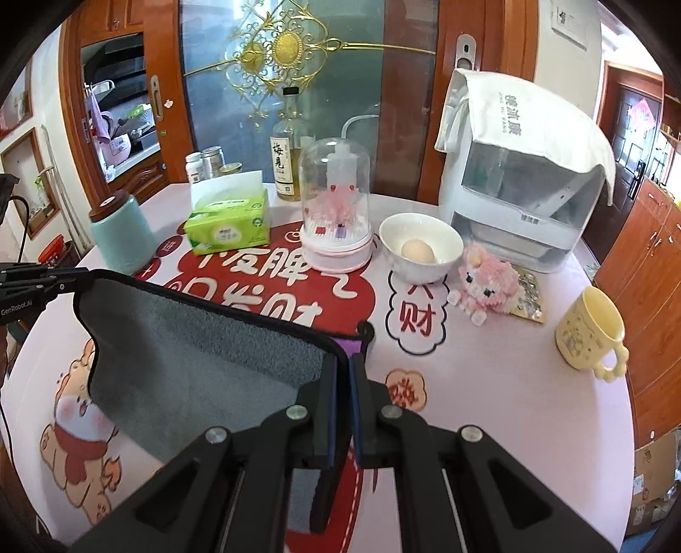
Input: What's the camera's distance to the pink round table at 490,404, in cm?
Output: 23.0
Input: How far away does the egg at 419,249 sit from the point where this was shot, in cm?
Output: 32.1
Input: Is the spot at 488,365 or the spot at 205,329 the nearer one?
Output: spot at 205,329
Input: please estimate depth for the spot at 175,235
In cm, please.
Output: 43.6
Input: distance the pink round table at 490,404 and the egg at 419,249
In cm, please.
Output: 20.8
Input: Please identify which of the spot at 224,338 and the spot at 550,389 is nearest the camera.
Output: spot at 224,338
